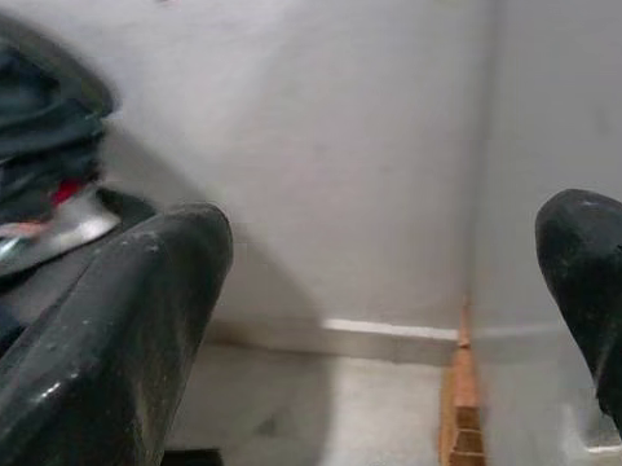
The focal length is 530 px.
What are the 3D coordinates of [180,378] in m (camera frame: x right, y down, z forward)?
(-0.020, 0.022, 0.085)

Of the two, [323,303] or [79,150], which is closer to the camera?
[79,150]

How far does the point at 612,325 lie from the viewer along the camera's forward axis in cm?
7.4

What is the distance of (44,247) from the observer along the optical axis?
567 millimetres

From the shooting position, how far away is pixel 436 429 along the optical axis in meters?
0.887

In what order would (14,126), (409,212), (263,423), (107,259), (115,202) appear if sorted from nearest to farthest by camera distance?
(107,259) → (14,126) → (115,202) → (409,212) → (263,423)

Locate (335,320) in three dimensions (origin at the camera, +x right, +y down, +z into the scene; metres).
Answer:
(0.044, 0.155, 0.954)

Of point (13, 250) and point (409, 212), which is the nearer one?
point (13, 250)

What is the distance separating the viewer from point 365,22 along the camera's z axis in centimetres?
60.7

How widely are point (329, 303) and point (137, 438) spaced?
86.8 centimetres

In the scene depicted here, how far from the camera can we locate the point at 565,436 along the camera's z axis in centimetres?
32.4

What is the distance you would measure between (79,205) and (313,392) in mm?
545

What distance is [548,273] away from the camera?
0.095 metres

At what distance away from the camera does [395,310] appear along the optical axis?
90.9 centimetres

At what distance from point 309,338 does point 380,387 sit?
6.12 inches

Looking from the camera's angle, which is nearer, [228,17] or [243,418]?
[228,17]

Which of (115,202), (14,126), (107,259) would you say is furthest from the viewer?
(115,202)

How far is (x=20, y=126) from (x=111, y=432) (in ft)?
1.866

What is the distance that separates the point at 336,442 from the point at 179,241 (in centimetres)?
88.5

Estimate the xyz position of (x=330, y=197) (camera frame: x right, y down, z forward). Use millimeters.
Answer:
(29, -55, 801)

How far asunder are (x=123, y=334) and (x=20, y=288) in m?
0.551

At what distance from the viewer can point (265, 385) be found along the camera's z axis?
0.979 meters

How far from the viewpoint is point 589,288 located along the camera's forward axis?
3.15 inches
